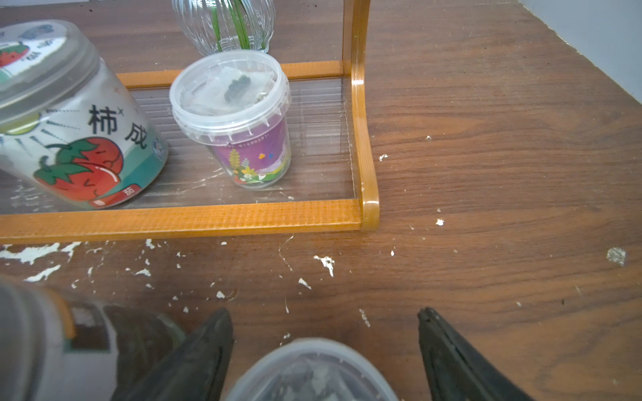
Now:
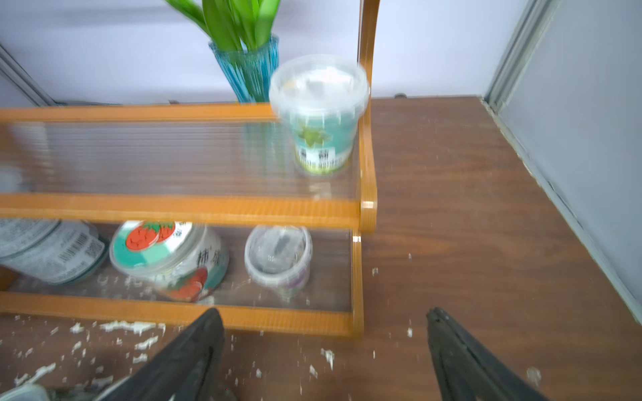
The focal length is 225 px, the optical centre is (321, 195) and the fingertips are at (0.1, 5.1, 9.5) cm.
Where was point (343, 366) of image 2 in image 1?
[349, 272]
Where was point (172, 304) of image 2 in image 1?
[74, 213]
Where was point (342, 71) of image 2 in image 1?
out of view
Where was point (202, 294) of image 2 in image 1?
[122, 196]
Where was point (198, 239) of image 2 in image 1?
[84, 79]
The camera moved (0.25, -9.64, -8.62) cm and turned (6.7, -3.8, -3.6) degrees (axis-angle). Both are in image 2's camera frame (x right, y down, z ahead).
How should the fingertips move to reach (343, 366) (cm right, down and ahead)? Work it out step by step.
In image 1: (349, 272)
Lens distortion: small, but non-square pixels can throw off triangulation
Depth by eye ≈ 23.5 cm
Right of the camera ≈ 2.2 cm
Down from the camera ≈ 16.6 cm
From the fingertips = (right, down, depth) − fingertips = (2.2, 16.6, 23.5) − (0.1, 5.1, 9.5) = (2.1, 11.5, 14.0) cm
Between the fingers? no
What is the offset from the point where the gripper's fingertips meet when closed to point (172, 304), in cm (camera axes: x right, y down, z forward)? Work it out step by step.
In image 1: (74, 213)
Lens distortion: small, but non-square pixels can throw off triangulation
Depth by eye ≈ 25.9 cm
Right of the camera ≈ -17.2 cm
Down from the camera ≈ 11.7 cm
From the fingertips = (right, down, depth) − fingertips = (-17.2, 11.7, 25.9) − (0.1, 5.1, 9.5) = (-17.3, 6.6, 16.4) cm
Between the fingers? no
